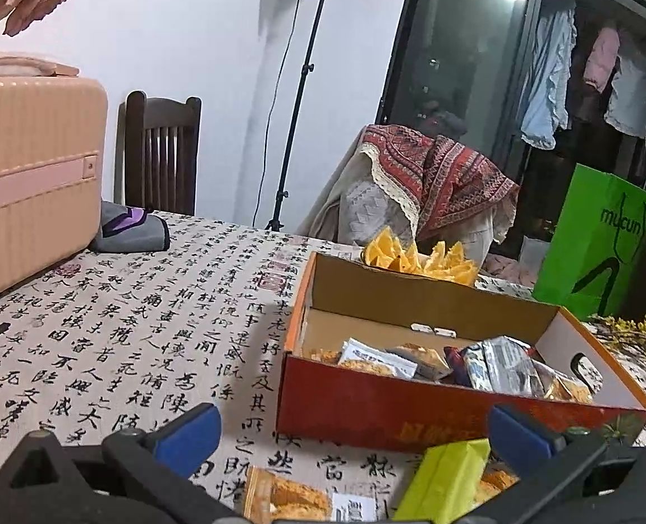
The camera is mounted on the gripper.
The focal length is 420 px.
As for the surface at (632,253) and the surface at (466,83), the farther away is the surface at (466,83).
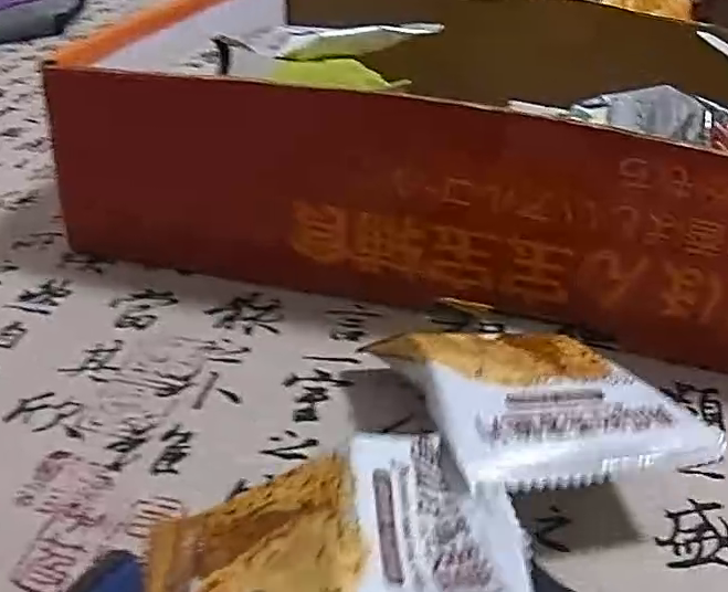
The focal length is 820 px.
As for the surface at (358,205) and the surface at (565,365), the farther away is the surface at (358,205).
